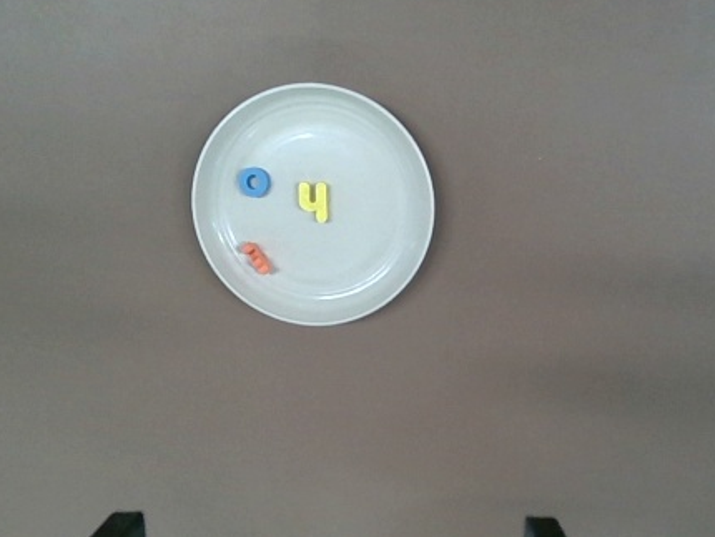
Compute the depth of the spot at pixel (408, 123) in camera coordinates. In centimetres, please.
53.1
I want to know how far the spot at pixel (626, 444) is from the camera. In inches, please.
22.9
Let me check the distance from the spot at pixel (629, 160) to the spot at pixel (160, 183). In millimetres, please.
395
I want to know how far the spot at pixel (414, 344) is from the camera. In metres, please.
0.578
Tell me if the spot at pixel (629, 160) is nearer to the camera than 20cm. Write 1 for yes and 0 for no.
0
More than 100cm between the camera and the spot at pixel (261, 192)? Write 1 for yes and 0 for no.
0
